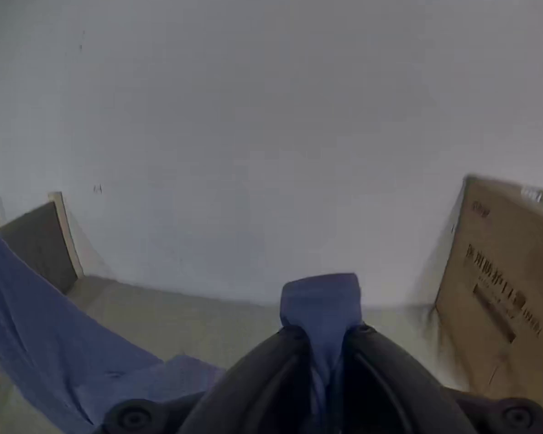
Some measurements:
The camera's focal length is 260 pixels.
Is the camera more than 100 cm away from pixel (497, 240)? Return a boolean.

False

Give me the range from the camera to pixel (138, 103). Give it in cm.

Roughly 71.3 cm

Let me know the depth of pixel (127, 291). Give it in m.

Roughly 0.902 m

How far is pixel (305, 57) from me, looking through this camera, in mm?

Roughly 592 mm

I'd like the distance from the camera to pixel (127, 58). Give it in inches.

Roughly 26.2 in

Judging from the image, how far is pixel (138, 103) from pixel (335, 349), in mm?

Roughly 871 mm

